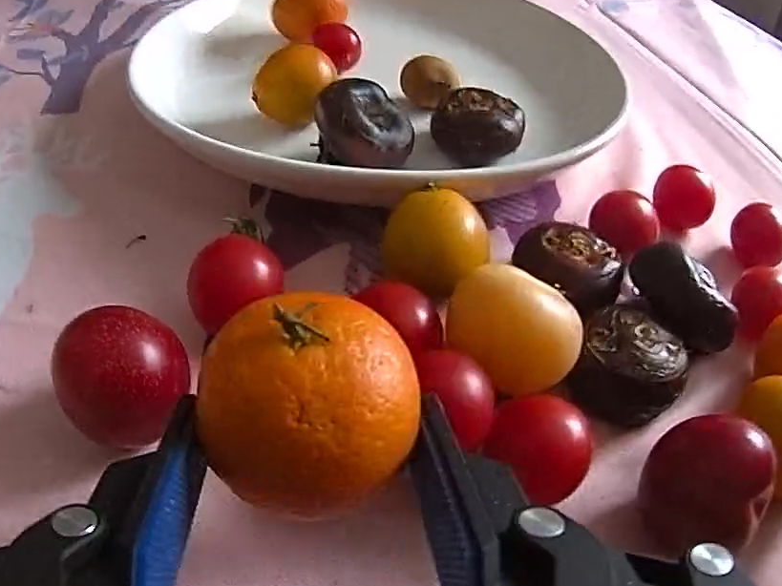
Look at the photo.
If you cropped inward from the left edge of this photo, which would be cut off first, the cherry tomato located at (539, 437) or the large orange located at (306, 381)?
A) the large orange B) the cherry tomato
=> A
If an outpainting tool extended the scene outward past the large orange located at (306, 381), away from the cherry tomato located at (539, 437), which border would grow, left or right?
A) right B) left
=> B
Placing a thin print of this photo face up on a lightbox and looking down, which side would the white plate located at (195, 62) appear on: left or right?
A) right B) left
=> B
